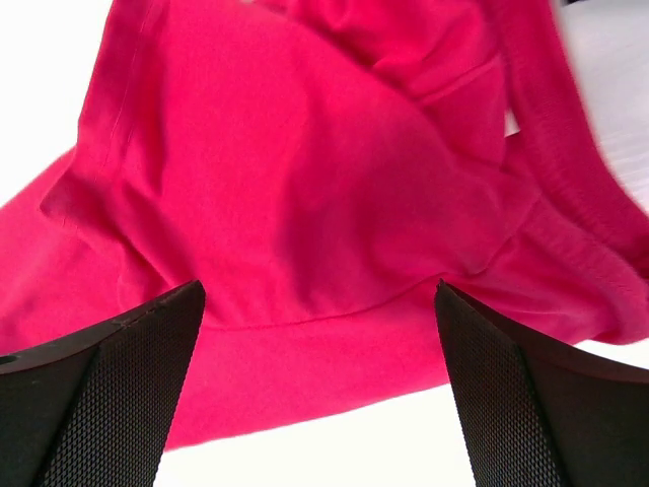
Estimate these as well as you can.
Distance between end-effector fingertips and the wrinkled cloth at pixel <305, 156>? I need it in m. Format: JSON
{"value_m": 0.060}
